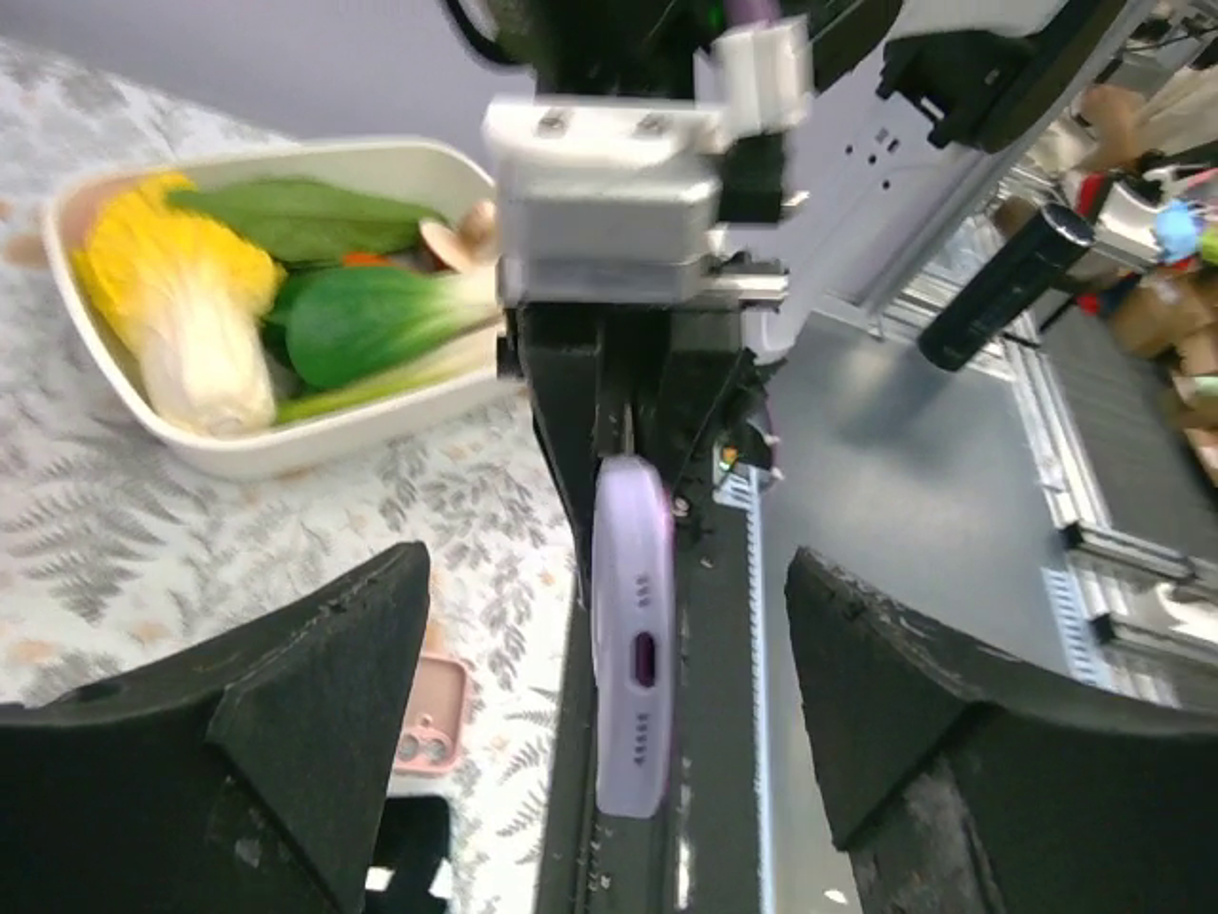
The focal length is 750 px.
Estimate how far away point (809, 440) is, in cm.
75.7
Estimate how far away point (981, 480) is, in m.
0.815
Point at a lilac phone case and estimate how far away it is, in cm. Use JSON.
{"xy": [632, 528], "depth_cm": 15.2}
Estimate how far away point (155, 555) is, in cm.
48.4
